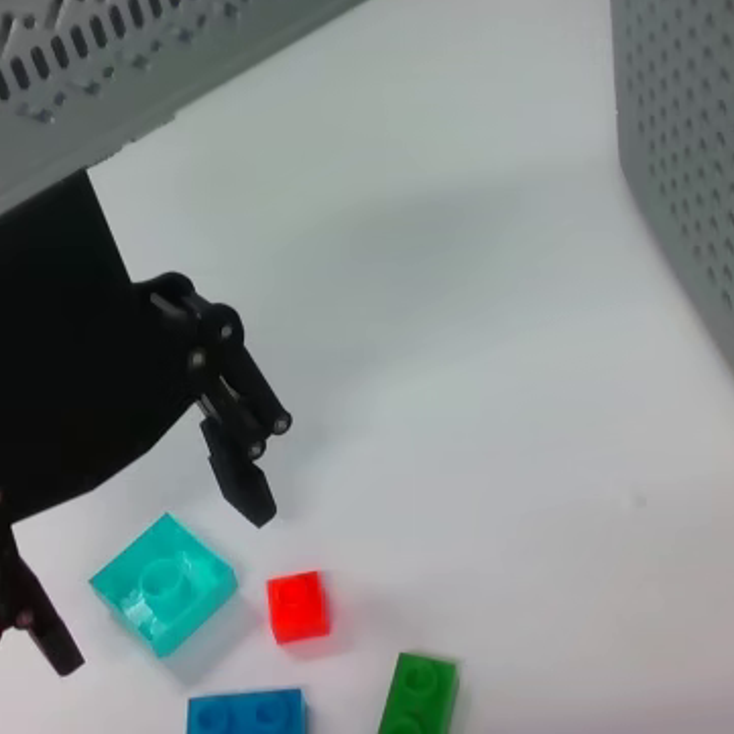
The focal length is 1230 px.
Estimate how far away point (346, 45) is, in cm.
55.1
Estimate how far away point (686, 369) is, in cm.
38.2
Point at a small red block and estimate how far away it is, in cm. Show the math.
Pixel: (299, 606)
Edge pixels: (291, 575), (303, 639)
Span in pixels = √((303 - 291)² + (639 - 575)²) = 65 px
Real span ≈ 1.8 cm
Depth = focal length × real span / span in pixels = 1230 × 1.8 / 65 = 34.1 cm
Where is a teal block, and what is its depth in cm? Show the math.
Pixel: (163, 586)
Edge pixels: (123, 623), (204, 546)
Span in pixels = √((204 - 123)² + (623 - 546)²) = 112 px
Real span ≈ 3.1 cm
Depth = focal length × real span / span in pixels = 1230 × 3.1 / 112 = 34.0 cm
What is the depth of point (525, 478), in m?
0.367
